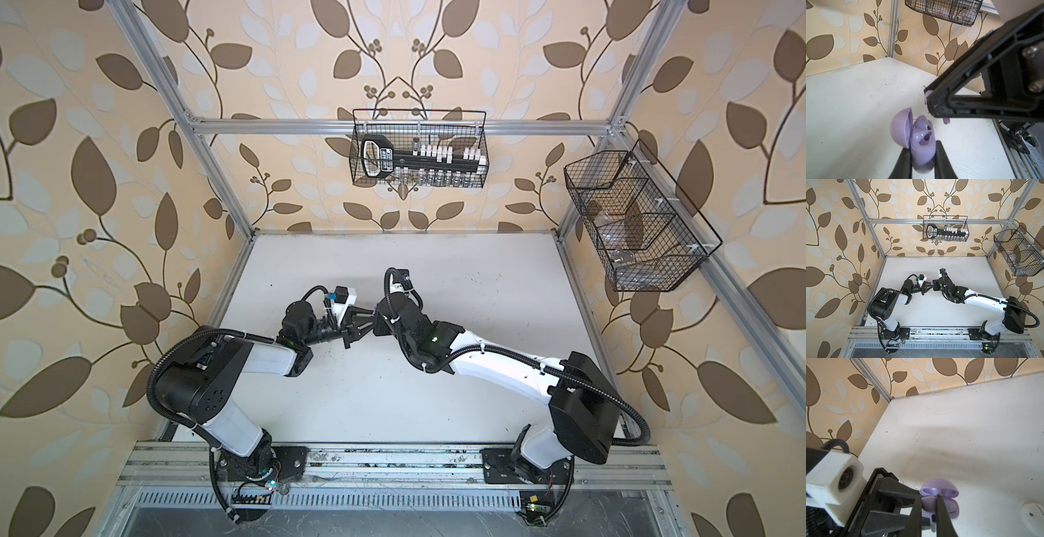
[INFO] front-most of the point at [925, 42], the purple case near [923, 147]: purple case near [923, 147]
[INFO] d(the purple case near [923, 147], the point at [925, 42]) (centimetres): 71.9
[INFO] sensor-to-point at [806, 50] distance (centimetres): 34.6
[INFO] sensor-to-point at [816, 42] distance (centimetres): 36.4
[INFO] lens-to-point at [968, 136] distance (centimetres): 33.1
[INFO] estimated depth of the point at [932, 173] (centimetres): 21.6
